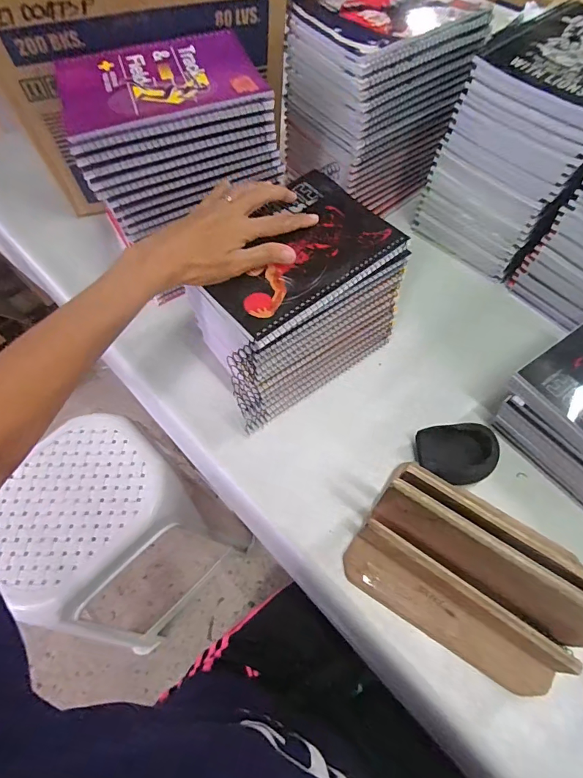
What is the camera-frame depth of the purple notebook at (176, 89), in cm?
41.3
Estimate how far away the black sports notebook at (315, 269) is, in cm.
40.9
